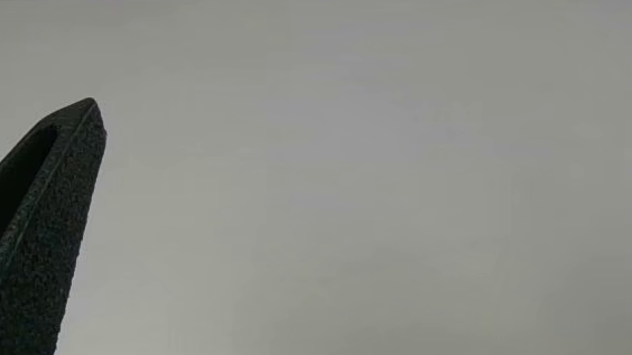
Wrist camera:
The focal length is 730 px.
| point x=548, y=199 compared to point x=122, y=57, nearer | point x=548, y=199 |
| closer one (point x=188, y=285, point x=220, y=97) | point x=188, y=285 |
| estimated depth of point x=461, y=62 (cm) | 36 |
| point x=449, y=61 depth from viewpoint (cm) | 36 |
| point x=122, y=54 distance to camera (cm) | 38 |
